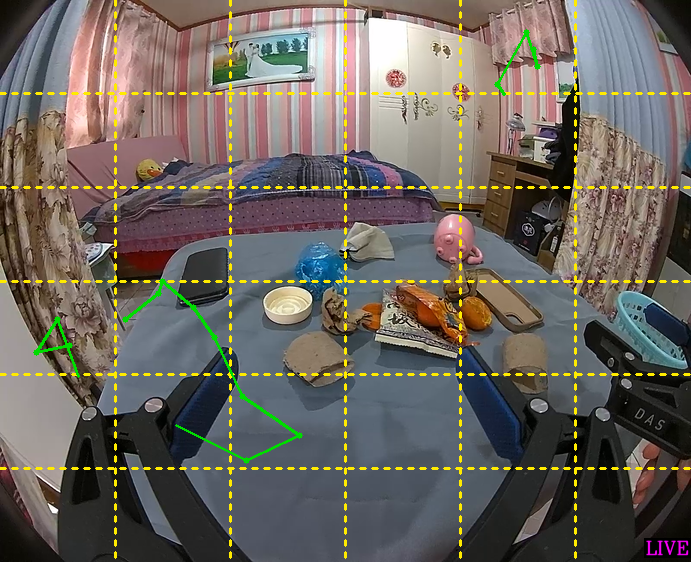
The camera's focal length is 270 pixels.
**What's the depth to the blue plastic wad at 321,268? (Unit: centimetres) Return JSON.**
{"value_cm": 34.9}

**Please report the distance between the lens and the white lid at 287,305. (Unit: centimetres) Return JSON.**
{"value_cm": 33.0}

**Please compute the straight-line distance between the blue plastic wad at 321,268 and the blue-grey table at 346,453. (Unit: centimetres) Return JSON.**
{"value_cm": 23.2}

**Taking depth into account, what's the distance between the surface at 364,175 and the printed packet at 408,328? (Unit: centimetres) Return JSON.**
{"value_cm": 116.0}

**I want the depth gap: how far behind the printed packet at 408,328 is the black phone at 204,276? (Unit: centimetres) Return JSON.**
{"value_cm": 11.3}

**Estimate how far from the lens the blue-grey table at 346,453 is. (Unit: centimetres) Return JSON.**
{"value_cm": 16.9}

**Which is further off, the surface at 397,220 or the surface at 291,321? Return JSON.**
{"value": "surface at 397,220"}

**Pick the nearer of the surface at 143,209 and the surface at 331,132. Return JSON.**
{"value": "surface at 143,209"}

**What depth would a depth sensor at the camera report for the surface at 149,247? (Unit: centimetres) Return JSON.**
{"value_cm": 121.2}

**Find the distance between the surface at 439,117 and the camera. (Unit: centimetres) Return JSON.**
{"value_cm": 231.3}

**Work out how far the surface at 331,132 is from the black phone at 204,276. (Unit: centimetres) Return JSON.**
{"value_cm": 298.3}

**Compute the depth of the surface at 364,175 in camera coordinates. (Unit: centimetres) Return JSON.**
{"value_cm": 128.2}

